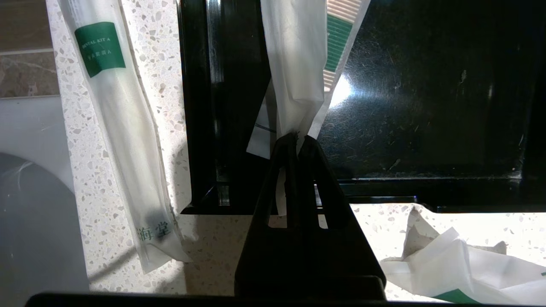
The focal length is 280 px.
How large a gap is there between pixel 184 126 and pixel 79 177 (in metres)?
0.085

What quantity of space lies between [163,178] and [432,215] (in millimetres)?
183

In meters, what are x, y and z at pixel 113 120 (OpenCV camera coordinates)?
(-0.102, -0.024, 0.176)

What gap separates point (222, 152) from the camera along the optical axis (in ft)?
0.594

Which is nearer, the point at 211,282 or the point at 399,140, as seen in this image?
the point at 399,140

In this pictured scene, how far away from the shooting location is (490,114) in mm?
166

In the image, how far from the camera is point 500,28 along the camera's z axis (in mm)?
158

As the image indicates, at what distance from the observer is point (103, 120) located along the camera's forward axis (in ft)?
0.588

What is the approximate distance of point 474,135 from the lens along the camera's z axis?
0.169 m

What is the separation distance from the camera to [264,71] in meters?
0.171

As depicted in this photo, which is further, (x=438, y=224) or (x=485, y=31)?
(x=438, y=224)

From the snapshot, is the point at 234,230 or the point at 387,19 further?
the point at 234,230

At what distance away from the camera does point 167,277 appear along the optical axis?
0.200 m

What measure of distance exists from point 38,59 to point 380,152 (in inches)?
21.90

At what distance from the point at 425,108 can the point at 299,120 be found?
0.083 m

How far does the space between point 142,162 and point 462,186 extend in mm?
204

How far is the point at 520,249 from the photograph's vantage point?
18.5 cm

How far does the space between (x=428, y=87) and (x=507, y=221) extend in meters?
0.107

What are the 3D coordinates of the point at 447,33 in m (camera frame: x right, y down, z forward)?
(0.102, -0.073, 0.161)

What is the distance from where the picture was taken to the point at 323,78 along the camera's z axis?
165mm

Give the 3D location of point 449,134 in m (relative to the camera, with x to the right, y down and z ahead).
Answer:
(0.109, -0.014, 0.170)
